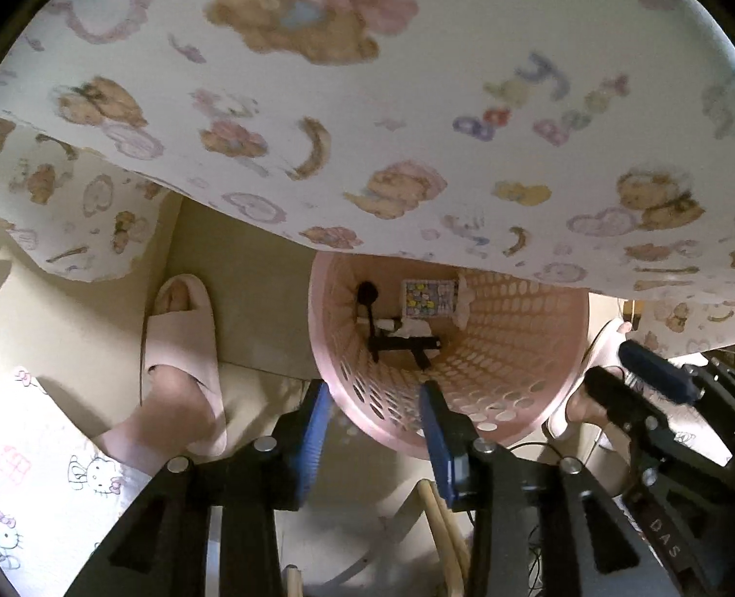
What's the range from the camera to the spot at pixel (332, 561)? Answer: Roughly 40.8 centimetres
Range to the spot at pixel (163, 253)? Answer: Roughly 37.4 centimetres
Okay, the spot at pixel (230, 295) versus the spot at pixel (335, 325): which one's closer to the camera? Answer: The spot at pixel (335, 325)
Which would the camera see as farther away: the spot at pixel (565, 345) or the spot at pixel (382, 215)? Answer: The spot at pixel (565, 345)
camera to the spot at pixel (419, 290) distance pls Answer: Roughly 40.3 centimetres
I need the actual distance from the spot at pixel (419, 290) to the spot at pixel (332, 561), not the on-screen one. Answer: Roughly 53.8 centimetres
